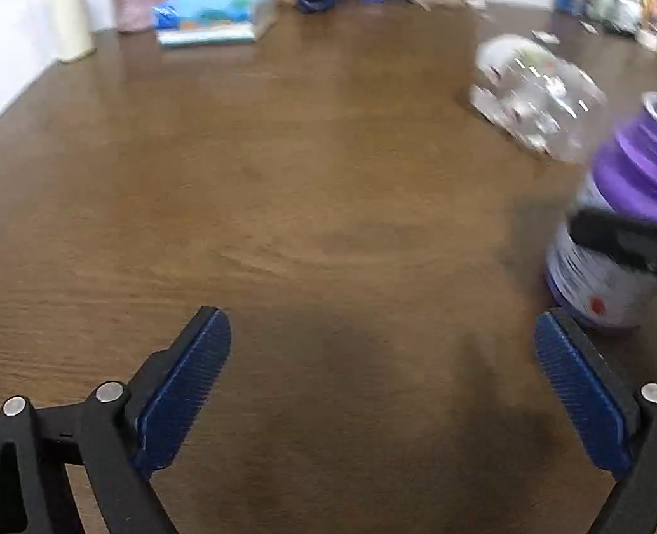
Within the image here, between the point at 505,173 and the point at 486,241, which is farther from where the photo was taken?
the point at 505,173

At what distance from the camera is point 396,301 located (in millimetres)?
179

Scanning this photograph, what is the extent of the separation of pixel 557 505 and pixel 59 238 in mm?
298

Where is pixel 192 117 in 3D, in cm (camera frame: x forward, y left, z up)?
(29.2, 11.5, 11.7)

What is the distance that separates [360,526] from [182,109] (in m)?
0.322

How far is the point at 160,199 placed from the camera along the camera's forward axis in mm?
230

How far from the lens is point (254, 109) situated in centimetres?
29.3

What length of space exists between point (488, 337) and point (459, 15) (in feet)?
1.726

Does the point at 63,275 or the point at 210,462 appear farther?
the point at 63,275

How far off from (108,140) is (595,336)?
1.190ft

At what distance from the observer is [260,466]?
135 millimetres

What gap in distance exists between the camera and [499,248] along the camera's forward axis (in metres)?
0.195

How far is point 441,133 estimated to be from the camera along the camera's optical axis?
0.868 feet

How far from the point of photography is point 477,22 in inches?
17.78

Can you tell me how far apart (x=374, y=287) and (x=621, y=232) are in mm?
112

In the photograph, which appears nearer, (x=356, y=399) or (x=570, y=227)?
(x=570, y=227)

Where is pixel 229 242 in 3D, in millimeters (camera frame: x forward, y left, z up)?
(206, 53, 12)

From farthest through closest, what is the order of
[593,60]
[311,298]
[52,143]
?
1. [593,60]
2. [52,143]
3. [311,298]

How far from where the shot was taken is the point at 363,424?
145 mm

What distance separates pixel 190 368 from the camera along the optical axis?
0.092 metres

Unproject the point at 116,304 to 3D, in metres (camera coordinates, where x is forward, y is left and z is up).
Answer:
(0.182, 0.110, -0.023)

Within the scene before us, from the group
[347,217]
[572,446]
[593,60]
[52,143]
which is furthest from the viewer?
[593,60]

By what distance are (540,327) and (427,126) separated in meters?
0.206
